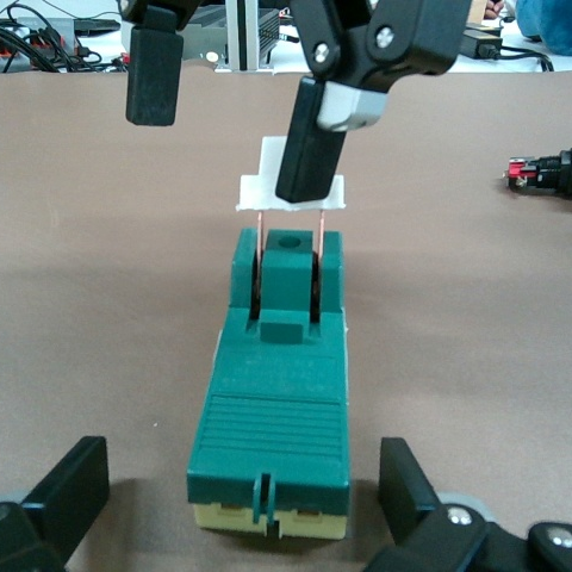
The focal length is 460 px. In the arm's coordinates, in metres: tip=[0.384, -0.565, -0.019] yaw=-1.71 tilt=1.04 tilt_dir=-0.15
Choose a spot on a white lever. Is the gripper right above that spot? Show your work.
White lever: at (256, 179)
Spot straight below the gripper: (245, 465)
Gap right in the picture ~ 0.006 m
Gap up in the picture ~ 0.075 m
Picture right, in the arm's axes = (cos(yaw), sin(yaw)) = (cos(-1.71), sin(-1.71)) = (-0.139, -0.990)
Picture up, in the arm's axes = (-sin(yaw), cos(yaw)) = (0.990, -0.139)
Move = gap right * picture right + gap up * picture up = 0.006 * (-0.139, -0.990) + 0.075 * (0.990, -0.139) = (0.073, -0.016) m
Target = tip + move = (0.384, -0.565) + (0.073, -0.016) = (0.457, -0.581) m
Length of the move = sqrt(0.073**2 + (-0.016)**2) = 0.075 m
Lined up (within 0.02 m)? 0.075 >= 0.02, so no
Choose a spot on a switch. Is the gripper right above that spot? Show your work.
Switch: at (274, 399)
Spot straight below the gripper: (245, 465)
Gap right in the picture ~ 0.011 m
Gap up in the picture ~ -0.005 m (as if seen from straight overhead; perspective puts the point's pixel above the landing spot)
Picture right, in the arm's axes = (cos(yaw), sin(yaw)) = (cos(-1.71), sin(-1.71)) = (-0.139, -0.990)
Picture up, in the arm's axes = (-sin(yaw), cos(yaw)) = (0.990, -0.139)
Move = gap right * picture right + gap up * picture up = 0.011 * (-0.139, -0.990) + (-0.005) * (0.990, -0.139) = (-0.006, -0.010) m
Target = tip + move = (0.384, -0.565) + (-0.006, -0.010) = (0.378, -0.575) m
Length of the move = sqrt((-0.006)**2 + (-0.010)**2) = 0.012 m
Lined up (within 0.02 m)? 0.012 < 0.02, so yes
